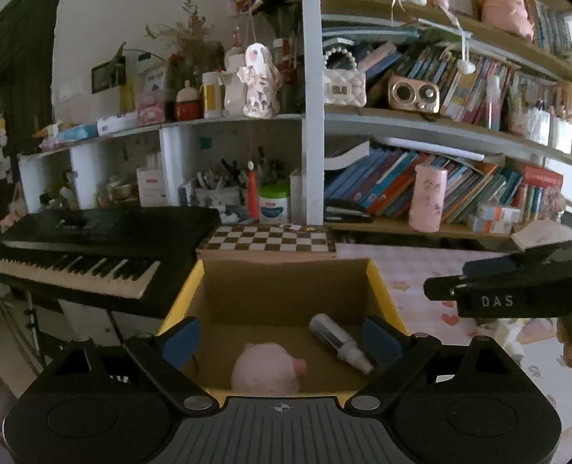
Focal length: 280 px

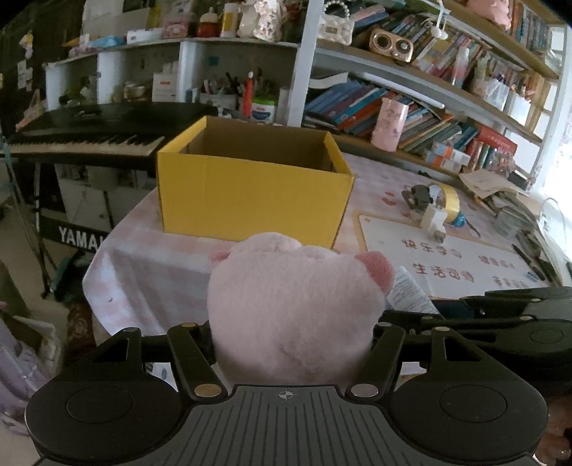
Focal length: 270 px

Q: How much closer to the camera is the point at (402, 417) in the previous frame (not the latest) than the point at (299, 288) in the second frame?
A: 2.1 in.
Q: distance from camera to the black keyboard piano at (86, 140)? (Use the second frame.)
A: 21.3 in.
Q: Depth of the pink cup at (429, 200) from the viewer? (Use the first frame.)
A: 23.7 in.
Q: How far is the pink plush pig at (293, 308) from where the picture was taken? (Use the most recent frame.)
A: 3.9 in.
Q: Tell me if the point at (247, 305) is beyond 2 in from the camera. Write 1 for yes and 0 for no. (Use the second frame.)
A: 1
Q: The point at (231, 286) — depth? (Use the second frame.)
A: 4.1 in.
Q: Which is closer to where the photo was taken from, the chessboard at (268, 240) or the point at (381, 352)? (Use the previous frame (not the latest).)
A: The point at (381, 352).
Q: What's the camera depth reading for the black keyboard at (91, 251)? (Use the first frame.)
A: 22.5 in.
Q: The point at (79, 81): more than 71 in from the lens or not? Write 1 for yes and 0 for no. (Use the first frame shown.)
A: 0
